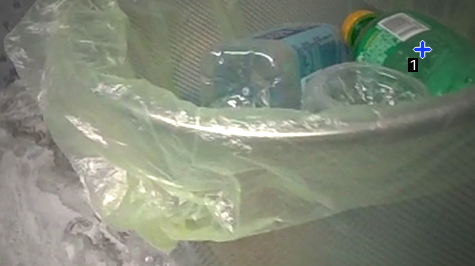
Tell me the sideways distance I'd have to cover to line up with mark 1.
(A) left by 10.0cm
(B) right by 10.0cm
(B)
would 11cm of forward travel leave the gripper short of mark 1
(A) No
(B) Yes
(B)
